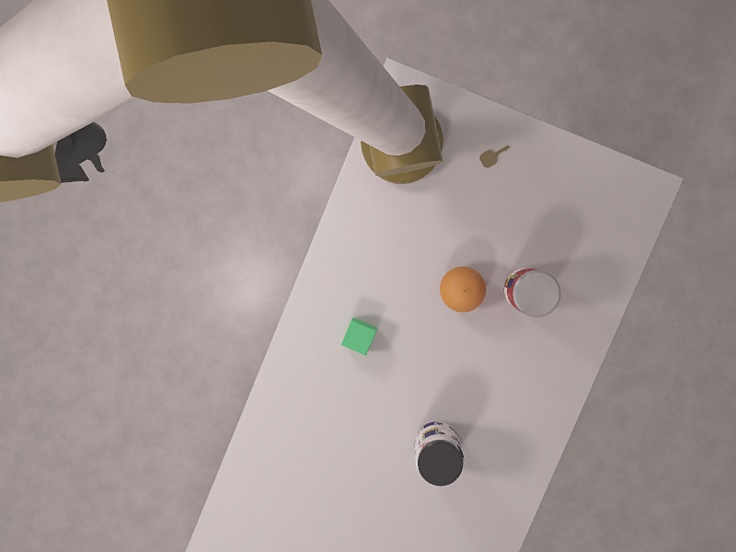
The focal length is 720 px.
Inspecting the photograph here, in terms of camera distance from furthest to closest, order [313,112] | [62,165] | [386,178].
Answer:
[386,178] > [62,165] > [313,112]

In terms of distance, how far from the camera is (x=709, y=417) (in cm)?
202.0

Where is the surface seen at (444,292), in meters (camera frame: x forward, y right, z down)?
(1.172, 0.125, 0.026)

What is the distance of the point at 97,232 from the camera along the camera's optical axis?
2.077 metres

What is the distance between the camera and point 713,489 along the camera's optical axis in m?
2.030

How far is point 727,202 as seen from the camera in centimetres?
198.8

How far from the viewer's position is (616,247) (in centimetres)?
121.1

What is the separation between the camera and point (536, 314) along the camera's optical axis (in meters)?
1.114

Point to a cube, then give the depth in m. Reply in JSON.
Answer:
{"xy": [359, 336], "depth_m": 1.194}

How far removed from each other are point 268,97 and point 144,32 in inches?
68.89

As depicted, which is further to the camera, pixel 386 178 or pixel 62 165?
pixel 386 178

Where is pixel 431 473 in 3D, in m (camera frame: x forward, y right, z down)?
(1.124, 0.099, 0.309)

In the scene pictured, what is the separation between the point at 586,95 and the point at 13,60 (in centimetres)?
179.7

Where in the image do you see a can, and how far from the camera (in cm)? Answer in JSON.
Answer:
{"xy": [533, 292], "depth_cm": 111.3}

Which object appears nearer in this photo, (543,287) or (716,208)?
(543,287)

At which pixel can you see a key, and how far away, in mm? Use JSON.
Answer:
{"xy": [490, 157], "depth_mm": 1211}

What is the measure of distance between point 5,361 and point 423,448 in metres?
1.513

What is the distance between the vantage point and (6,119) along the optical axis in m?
0.474

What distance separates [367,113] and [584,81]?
4.866 ft

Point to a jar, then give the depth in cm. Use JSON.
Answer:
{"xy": [438, 454], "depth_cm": 112.2}

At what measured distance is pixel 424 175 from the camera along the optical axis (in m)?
1.189
